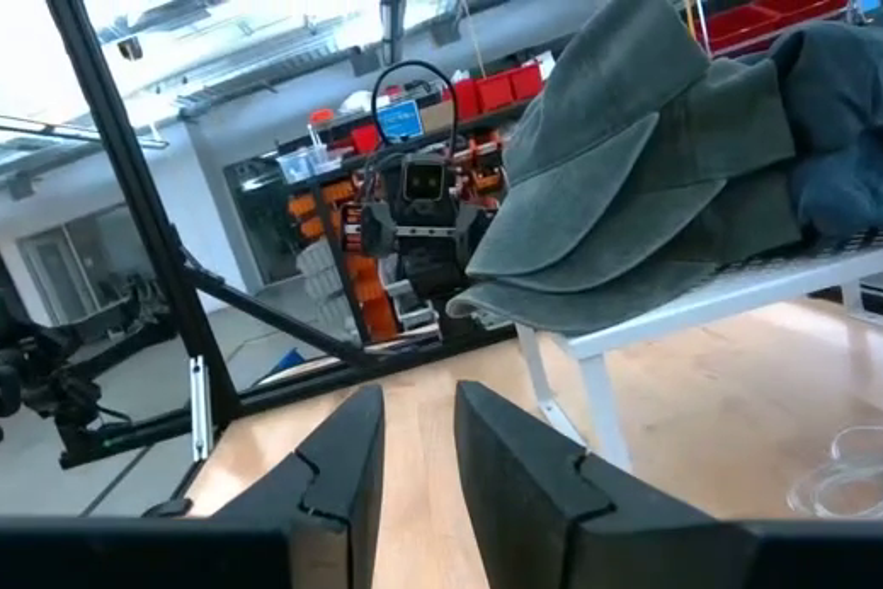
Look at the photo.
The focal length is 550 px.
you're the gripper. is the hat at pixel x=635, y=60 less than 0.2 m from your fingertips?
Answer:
no
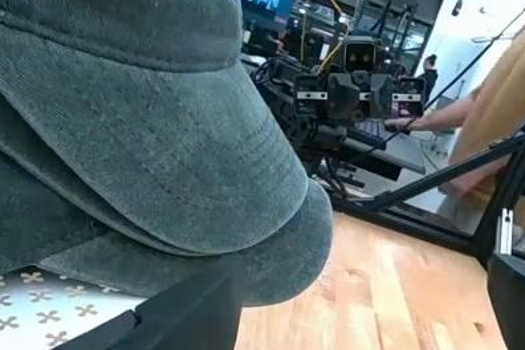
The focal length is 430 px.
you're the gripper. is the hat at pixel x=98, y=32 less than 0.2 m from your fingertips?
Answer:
yes
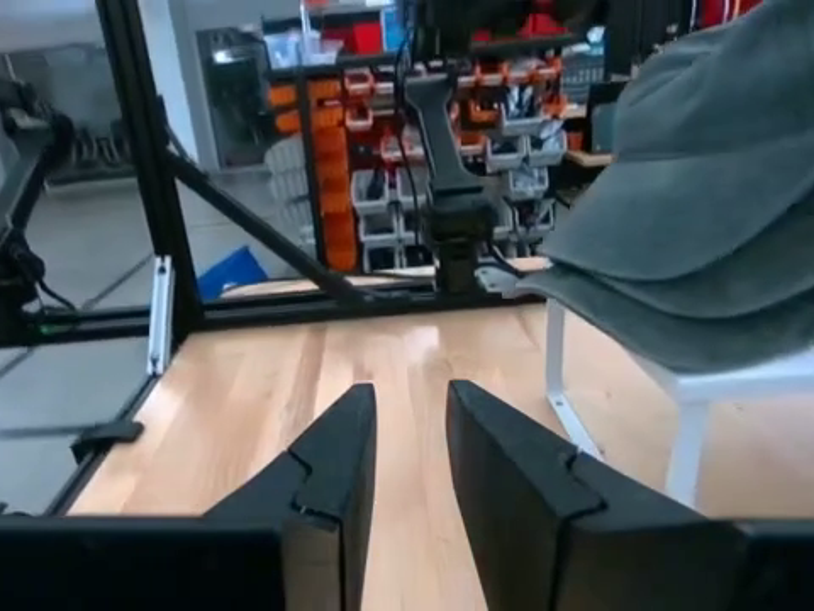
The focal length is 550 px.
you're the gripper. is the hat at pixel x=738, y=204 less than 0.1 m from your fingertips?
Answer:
no
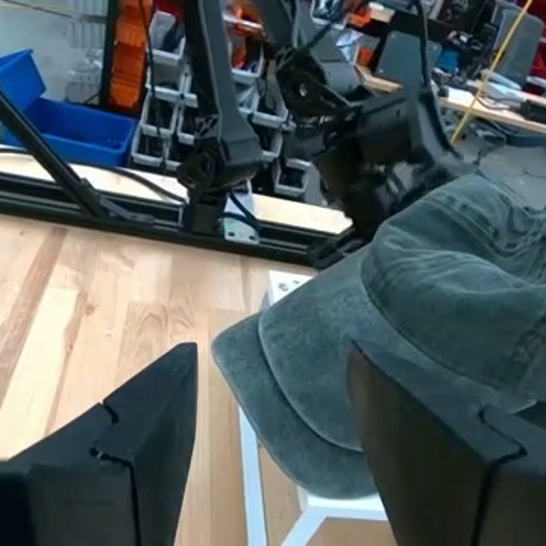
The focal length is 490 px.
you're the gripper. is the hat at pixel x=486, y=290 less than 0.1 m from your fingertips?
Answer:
no
